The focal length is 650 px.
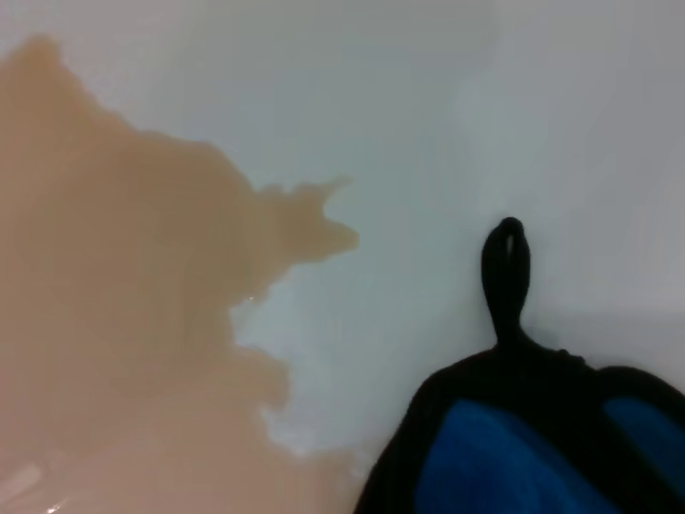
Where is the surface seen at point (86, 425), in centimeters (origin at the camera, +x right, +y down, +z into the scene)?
(-7.1, 4.5, 17.7)

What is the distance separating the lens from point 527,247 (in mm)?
192

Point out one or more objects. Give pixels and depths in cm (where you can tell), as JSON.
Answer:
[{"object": "puddle", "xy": [118, 321], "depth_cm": 18.4}, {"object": "rag", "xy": [514, 450]}]

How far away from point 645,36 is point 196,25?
0.481 ft

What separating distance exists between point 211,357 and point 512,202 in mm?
100

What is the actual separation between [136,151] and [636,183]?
153 millimetres

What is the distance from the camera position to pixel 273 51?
0.208 meters

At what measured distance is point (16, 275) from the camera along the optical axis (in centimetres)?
18.6

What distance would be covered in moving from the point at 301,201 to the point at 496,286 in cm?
6.3

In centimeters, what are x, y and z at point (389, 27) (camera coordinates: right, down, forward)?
(1.3, -7.5, 21.2)

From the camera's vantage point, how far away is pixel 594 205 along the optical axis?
19.8 centimetres

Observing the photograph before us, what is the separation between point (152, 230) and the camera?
191mm

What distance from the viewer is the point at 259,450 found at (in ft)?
0.580

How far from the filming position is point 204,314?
0.186 m

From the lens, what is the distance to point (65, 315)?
184 mm
